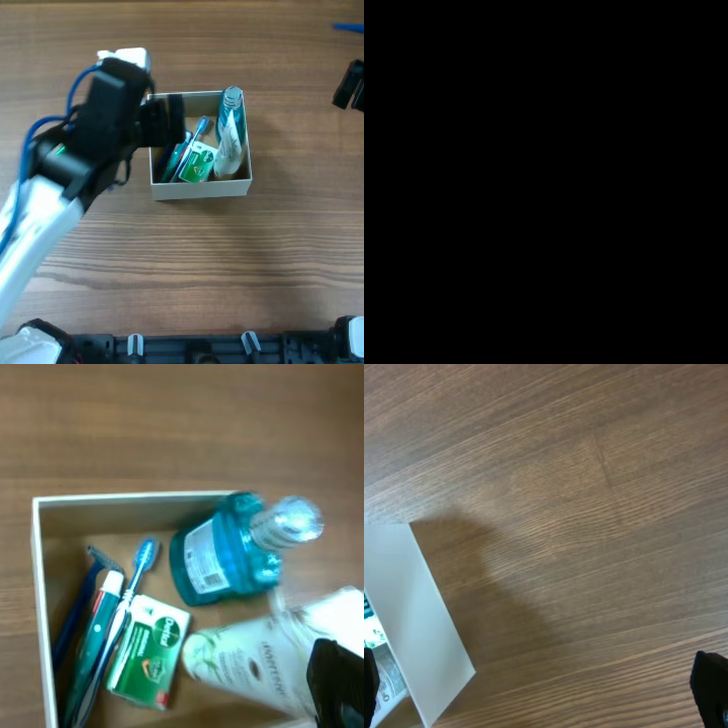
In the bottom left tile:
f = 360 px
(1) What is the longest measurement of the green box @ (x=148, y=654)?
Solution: 9.0 cm
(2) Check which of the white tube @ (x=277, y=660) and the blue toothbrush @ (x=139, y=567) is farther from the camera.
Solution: The blue toothbrush
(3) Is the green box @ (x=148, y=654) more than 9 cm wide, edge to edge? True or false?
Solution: False
